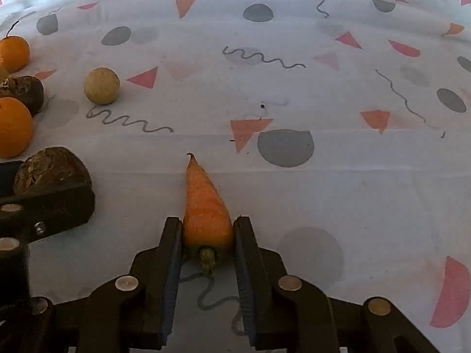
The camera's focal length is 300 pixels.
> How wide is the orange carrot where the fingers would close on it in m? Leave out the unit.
0.018
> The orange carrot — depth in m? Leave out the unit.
0.115
